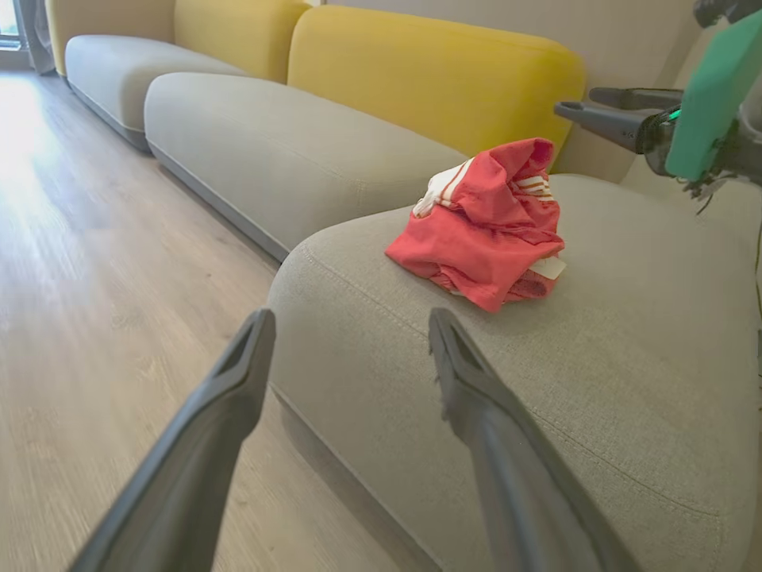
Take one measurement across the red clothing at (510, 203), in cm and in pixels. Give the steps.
True size ≈ 18.4 cm
Edge pixels: (453, 293), (551, 142)
Size in the image = sqrt((551 - 453)^2 + (293 - 142)^2) = 180 px
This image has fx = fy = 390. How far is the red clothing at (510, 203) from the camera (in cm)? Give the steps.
Depth = focal length * true size / size in the image = 390 * 18.4 / 180 = 39.9 cm
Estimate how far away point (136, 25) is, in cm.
226.9
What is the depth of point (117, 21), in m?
2.215
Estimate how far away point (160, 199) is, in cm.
131.9
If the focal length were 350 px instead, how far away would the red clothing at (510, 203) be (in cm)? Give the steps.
Depth = focal length * true size / size in the image = 350 * 18.4 / 180 = 35.8 cm
